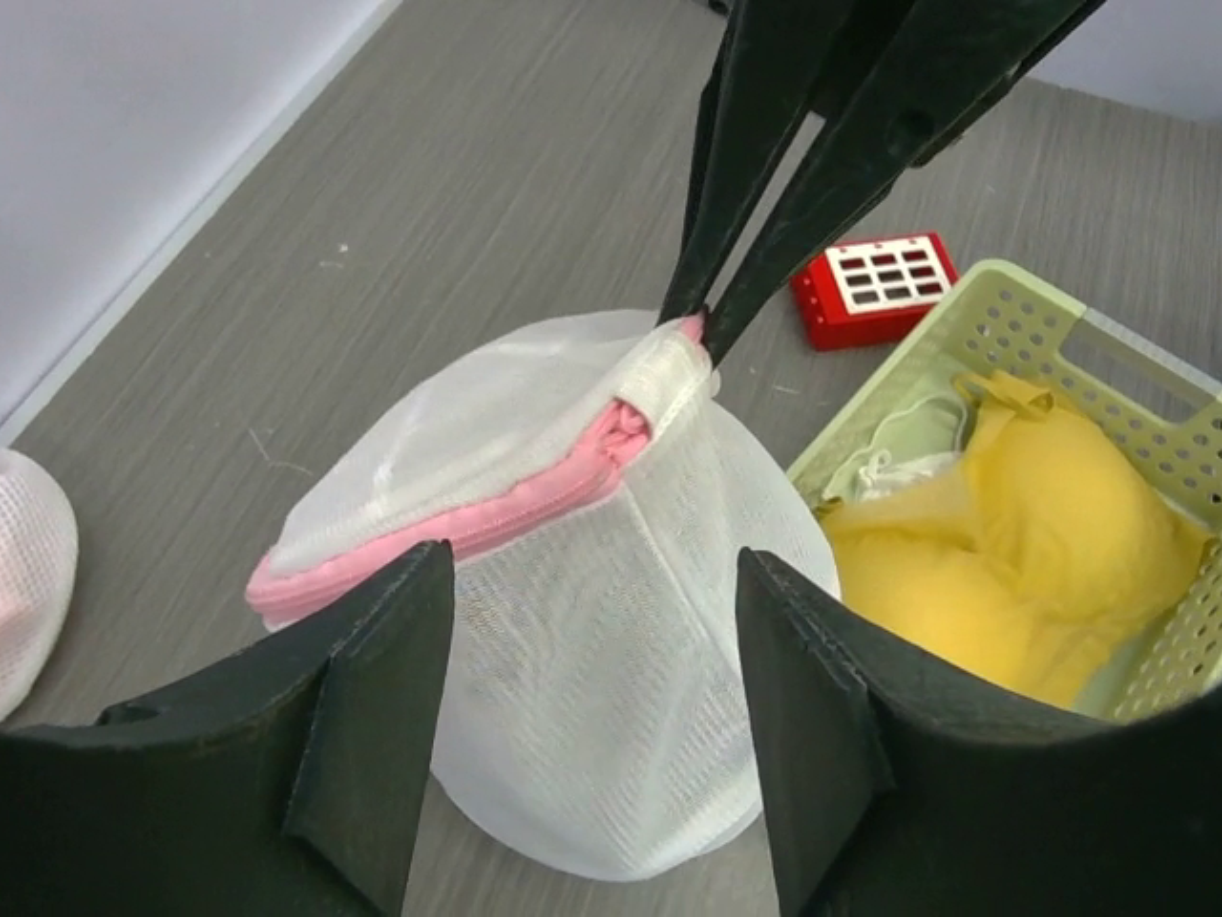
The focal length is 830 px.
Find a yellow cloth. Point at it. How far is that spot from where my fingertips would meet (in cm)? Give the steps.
Where the fingertips would meet: at (590, 562), depth ≈ 14.9 cm
Yellow cloth: at (1018, 562), depth ≈ 43.6 cm
Forward = object depth - fingertip depth = 43.6 - 14.9 = 28.7 cm
Right of the fingertips ≈ 22.3 cm
Down from the fingertips ≈ 3.5 cm
Straight-line distance = sqrt(forward^2 + right^2 + down^2) = sqrt(28.7^2 + 22.3^2 + 3.5^2) = 36.5 cm
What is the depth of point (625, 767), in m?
0.21
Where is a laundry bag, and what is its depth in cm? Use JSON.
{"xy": [562, 457], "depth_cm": 16.9}
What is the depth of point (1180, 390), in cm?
44.8
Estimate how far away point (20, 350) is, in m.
0.54
